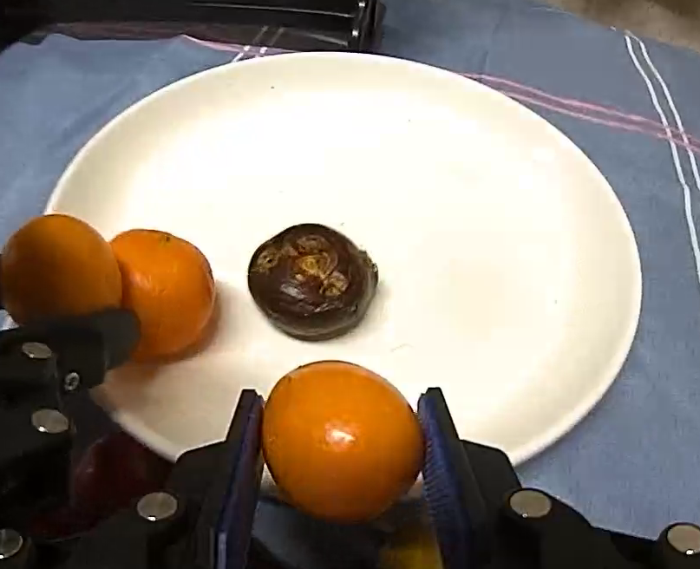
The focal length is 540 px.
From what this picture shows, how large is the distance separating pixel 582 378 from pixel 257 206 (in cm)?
16.3

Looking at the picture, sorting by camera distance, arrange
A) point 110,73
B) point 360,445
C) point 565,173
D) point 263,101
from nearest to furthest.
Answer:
point 360,445 < point 565,173 < point 263,101 < point 110,73

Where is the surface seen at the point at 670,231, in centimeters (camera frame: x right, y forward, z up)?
(17.1, 24.7, 2.7)

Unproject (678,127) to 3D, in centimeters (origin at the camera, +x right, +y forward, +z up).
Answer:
(22.8, 30.7, 10.6)

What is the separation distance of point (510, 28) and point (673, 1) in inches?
25.33

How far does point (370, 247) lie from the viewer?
0.235 metres

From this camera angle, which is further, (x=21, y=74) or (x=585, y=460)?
(x=21, y=74)

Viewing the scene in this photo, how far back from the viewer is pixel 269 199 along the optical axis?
25.2 cm

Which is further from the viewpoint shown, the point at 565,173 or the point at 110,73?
the point at 110,73

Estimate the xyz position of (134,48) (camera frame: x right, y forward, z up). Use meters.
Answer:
(-0.168, 0.363, 0.184)

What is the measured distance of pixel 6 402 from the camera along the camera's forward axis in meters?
0.085

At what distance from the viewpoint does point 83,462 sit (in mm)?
137

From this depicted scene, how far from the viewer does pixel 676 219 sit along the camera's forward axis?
0.252 metres

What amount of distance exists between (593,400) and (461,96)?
18.9 cm

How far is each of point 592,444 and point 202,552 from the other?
0.512 ft

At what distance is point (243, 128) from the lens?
0.278m

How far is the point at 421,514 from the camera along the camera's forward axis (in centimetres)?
15.6

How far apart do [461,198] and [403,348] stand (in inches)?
3.68

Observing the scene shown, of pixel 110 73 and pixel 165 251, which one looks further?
pixel 110 73

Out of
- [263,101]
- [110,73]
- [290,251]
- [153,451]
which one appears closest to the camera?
[153,451]

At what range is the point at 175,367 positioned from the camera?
186 millimetres

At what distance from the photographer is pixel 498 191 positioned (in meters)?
0.257

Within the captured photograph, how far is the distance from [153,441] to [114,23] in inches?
15.90
